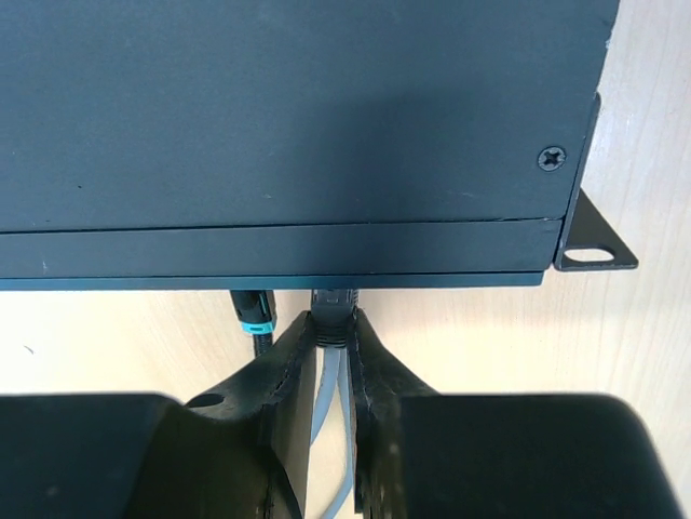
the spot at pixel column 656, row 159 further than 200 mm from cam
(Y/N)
N.
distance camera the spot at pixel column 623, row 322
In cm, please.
~17.4 cm.
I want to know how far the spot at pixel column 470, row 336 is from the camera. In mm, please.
~187 mm.
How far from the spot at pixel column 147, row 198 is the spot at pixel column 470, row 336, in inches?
~5.5 in.
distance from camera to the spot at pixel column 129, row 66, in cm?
~9.0 cm.
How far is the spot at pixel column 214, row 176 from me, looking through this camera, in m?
~0.104 m.
